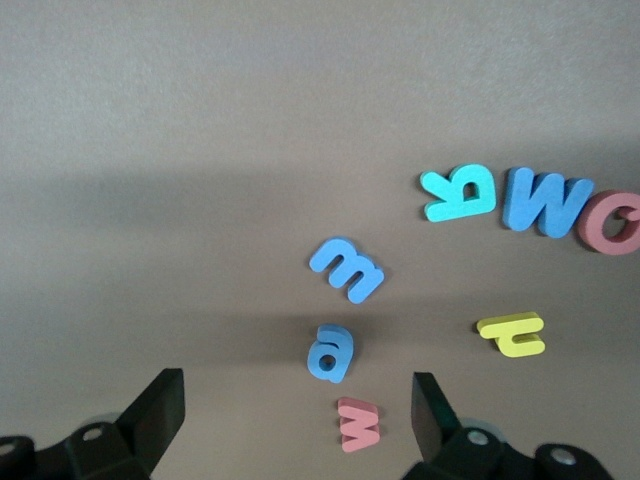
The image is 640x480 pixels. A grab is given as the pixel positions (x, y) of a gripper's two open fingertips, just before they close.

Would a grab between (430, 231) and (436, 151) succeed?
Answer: Yes

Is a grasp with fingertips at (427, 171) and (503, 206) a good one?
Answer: No

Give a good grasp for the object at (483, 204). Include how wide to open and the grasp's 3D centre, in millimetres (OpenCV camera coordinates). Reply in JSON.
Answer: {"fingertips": [[451, 143], [461, 234]], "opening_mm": 47, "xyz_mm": [68, -27, 196]}

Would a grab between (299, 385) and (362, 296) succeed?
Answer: No

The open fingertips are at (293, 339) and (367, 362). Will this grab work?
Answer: Yes

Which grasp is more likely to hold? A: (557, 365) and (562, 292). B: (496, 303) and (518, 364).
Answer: B

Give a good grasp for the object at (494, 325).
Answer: [[506, 298], [510, 367]]

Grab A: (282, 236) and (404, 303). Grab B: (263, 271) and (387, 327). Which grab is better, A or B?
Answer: A

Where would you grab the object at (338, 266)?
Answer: [[328, 294], [370, 240]]

